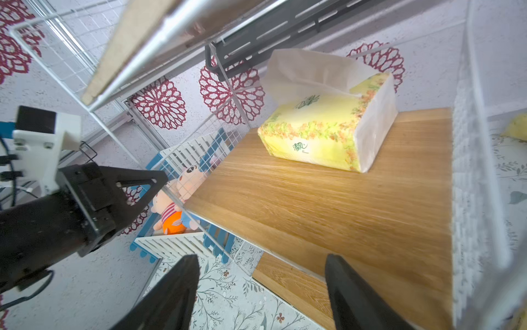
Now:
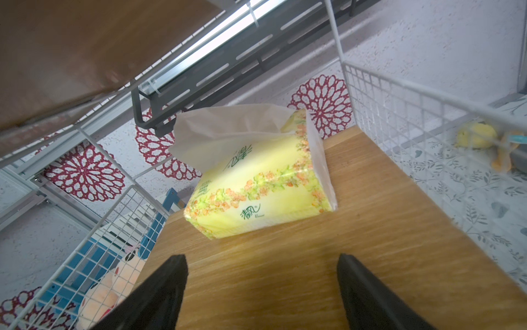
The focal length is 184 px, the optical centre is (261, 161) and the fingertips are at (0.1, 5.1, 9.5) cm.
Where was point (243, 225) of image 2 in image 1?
[293, 154]
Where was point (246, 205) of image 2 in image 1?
[297, 140]
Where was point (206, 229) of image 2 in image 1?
[269, 146]
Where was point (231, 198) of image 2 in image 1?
[289, 132]
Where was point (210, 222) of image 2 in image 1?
[272, 143]
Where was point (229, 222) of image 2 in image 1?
[284, 148]
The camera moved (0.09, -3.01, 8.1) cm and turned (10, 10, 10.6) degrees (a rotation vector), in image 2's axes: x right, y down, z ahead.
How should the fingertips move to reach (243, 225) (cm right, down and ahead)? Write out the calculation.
Same point in image 1: (293, 154)
Lens distortion: small, but non-square pixels can throw off triangulation
Depth by eye ≈ 17.2 cm
Right of the camera ≈ -1.7 cm
Down from the camera ≈ 5.5 cm
Offset = (right, down, depth) - fingertips = (-1.7, 5.5, 17.2) - (0.1, 5.1, 9.5) = (-1.8, 0.4, 7.7) cm
Is that point where the fingertips would close? no
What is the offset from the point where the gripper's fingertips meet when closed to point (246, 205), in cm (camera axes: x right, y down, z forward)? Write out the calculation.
Same point in image 1: (297, 140)
Lens distortion: small, but non-square pixels can throw off triangulation
Depth by eye ≈ 15.8 cm
Right of the camera ≈ -1.3 cm
Down from the camera ≈ 3.5 cm
Offset = (right, down, depth) - fingertips = (-1.3, 3.5, 15.8) - (0.1, 5.1, 9.5) = (-1.4, -1.6, 6.3) cm
Is that point where the fingertips would close? no
